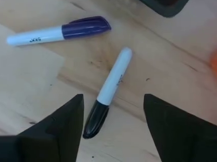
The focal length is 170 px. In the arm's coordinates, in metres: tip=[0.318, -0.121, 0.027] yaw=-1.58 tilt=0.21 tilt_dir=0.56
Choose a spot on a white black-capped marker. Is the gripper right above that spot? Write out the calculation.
White black-capped marker: at (108, 90)
Spot straight below the gripper: (114, 86)
Offset right in the image ≈ -0.005 m
Offset up in the image ≈ -0.004 m
Image right, in the arm's axes = (cos(yaw), sin(yaw)) = (cos(-1.58), sin(-1.58)) = (-0.009, -1.000)
Image up, in the arm's axes = (-sin(yaw), cos(yaw)) = (1.000, -0.009)
Move = offset right × image right + offset up × image up = -0.005 × (-0.009, -1.000) + (-0.004) × (1.000, -0.009) = (-0.004, 0.005) m
Target = tip + move = (0.318, -0.121) + (-0.004, 0.005) = (0.314, -0.116) m
Distance to move = √((-0.004)² + 0.005²) = 0.006 m
Lined up (within 0.02 m)? 0.006 < 0.02, so yes
